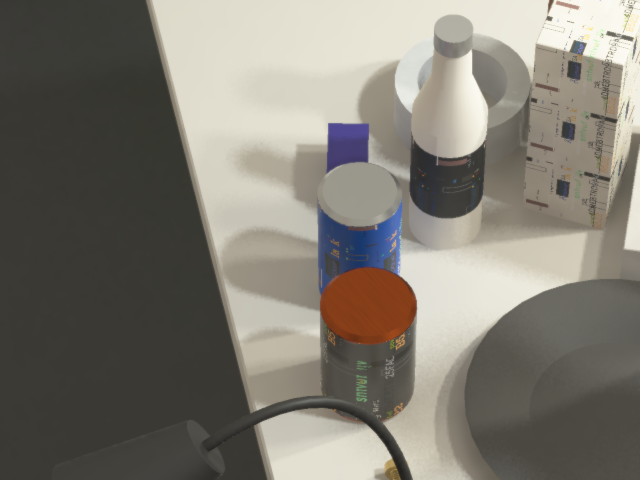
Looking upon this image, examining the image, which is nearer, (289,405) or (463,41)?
(289,405)

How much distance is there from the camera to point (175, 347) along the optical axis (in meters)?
2.918

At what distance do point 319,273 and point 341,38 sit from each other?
28.9 centimetres

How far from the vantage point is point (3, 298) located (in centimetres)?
296.2

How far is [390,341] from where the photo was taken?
6.660ft

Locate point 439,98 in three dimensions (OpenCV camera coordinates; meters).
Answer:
(0.093, -0.110, 2.097)

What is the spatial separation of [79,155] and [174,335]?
11.21 inches

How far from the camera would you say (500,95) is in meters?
2.311

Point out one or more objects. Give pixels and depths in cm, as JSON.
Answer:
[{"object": "box", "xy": [582, 108], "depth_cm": 212.9}, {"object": "bottle", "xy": [448, 143], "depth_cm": 211.7}]

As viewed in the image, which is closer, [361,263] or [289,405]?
[289,405]

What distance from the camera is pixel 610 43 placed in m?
2.090

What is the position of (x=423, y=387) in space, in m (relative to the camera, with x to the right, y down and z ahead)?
(0.082, 0.116, 2.131)

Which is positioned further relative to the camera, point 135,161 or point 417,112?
point 135,161

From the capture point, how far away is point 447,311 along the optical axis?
7.149 feet

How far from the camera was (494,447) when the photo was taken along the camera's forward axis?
6.802ft

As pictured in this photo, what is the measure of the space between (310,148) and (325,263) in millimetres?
179

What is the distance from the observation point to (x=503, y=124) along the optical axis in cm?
224.5

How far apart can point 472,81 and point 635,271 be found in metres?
0.219
